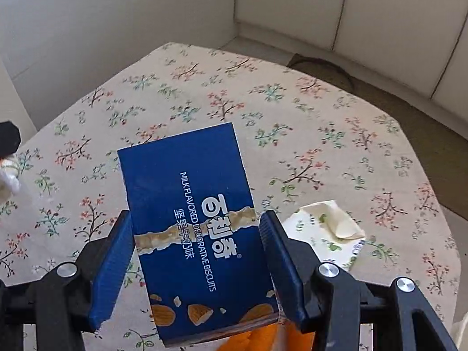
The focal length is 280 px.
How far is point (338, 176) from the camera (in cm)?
29.8
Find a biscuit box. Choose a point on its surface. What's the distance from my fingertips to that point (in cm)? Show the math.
Where the fingertips would meet: at (200, 225), depth ~ 12.9 cm
Biscuit box: at (195, 221), depth ~ 11.2 cm
Forward = object depth - fingertip depth = 11.2 - 12.9 = -1.7 cm
Right of the fingertips ~ -0.2 cm
Down from the fingertips ~ -0.6 cm
Total distance = sqrt(forward**2 + right**2 + down**2) = sqrt((-1.7)**2 + (-0.2)**2 + (-0.6)**2) = 1.8 cm
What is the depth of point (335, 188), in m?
0.289
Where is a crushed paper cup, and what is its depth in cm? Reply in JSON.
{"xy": [323, 225], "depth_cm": 24.1}
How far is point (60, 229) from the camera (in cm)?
26.6
